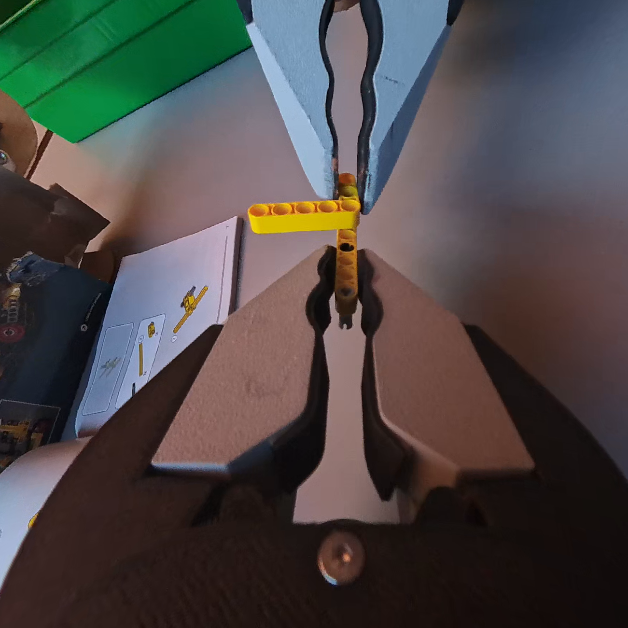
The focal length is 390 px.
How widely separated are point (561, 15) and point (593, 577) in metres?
0.250

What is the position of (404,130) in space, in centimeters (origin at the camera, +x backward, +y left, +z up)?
(-12.7, -3.2, 6.3)

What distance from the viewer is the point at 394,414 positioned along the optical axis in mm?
73

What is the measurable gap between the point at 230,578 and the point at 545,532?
4.4cm

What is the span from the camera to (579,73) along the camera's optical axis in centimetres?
16.6

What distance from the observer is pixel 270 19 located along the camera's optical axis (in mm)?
111

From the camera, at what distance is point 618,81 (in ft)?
0.510

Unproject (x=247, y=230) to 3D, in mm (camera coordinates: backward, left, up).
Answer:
(-240, 38, 52)

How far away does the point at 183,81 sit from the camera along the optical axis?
1.137ft

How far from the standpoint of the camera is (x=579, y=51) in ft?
0.556

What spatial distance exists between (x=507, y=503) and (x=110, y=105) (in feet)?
1.447

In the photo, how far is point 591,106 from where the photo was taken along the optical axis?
15.8cm

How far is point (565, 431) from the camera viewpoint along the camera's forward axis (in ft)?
0.222

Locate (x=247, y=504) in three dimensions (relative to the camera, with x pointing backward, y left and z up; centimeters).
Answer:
(-6.2, 0.9, -2.8)

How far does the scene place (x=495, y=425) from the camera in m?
0.070
